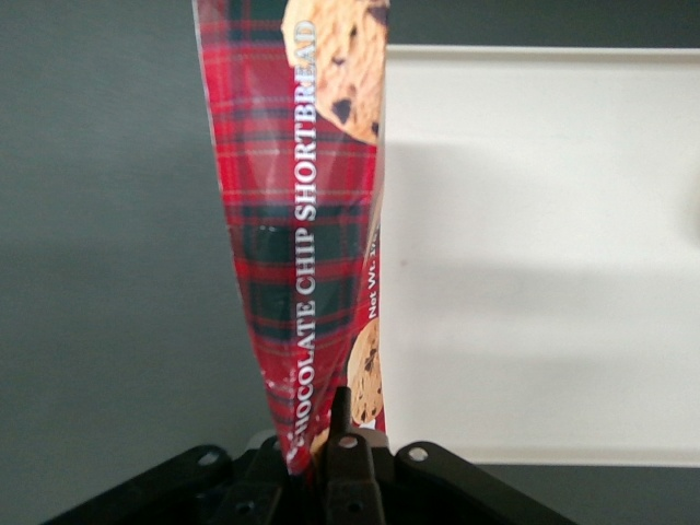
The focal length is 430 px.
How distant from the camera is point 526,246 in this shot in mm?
277

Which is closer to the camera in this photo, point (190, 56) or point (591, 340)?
point (190, 56)

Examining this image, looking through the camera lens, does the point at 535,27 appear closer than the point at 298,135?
No

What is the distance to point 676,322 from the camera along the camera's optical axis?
285mm

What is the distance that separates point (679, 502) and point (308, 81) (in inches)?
15.40

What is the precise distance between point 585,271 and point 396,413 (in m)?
0.160

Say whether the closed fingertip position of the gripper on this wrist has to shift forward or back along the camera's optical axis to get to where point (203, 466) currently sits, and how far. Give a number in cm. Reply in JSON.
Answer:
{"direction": "back", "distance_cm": 5.9}

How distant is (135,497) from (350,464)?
49 mm

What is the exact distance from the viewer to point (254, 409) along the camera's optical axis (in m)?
0.299

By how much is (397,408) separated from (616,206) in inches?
7.78

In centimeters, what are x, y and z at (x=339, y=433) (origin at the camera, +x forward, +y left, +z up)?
(12.2, 0.4, -4.8)

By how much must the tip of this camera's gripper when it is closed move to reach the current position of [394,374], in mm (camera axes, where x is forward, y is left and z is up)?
(129, -40, -21)

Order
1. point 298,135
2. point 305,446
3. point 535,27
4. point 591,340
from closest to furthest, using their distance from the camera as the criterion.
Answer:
point 298,135
point 305,446
point 535,27
point 591,340

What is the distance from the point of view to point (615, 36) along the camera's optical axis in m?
0.255

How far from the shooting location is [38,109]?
0.871 ft

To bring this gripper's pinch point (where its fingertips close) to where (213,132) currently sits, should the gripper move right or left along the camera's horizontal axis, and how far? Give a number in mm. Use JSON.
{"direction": "left", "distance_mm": 18}

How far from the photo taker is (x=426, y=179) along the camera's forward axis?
271 millimetres

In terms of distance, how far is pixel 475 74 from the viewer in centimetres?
26.0

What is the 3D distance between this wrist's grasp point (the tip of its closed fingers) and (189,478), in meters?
0.069

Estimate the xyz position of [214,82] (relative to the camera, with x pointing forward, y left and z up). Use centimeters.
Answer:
(8.6, 2.8, 3.8)

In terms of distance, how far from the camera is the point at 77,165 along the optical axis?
0.271 m

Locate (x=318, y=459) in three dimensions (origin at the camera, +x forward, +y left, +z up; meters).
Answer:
(0.113, 0.009, -0.051)

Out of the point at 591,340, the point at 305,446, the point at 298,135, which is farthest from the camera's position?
the point at 591,340

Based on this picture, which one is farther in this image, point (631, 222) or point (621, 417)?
point (621, 417)

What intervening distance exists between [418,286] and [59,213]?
0.241 metres

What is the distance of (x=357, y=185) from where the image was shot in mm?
93

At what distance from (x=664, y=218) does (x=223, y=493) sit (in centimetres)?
30.2
